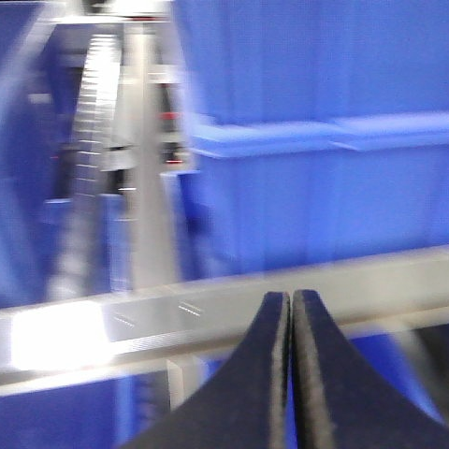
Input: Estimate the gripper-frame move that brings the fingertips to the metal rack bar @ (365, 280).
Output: 87 millimeters right / 184 millimeters down / 342 millimeters forward
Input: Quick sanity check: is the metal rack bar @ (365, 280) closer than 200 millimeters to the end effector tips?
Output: no
